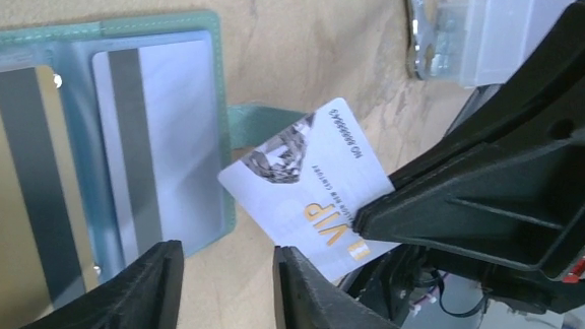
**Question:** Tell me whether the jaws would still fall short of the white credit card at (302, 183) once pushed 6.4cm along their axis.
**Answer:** no

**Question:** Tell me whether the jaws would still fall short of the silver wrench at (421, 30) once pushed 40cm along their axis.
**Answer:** no

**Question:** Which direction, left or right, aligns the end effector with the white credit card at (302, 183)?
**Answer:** right

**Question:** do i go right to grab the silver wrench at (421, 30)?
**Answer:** yes

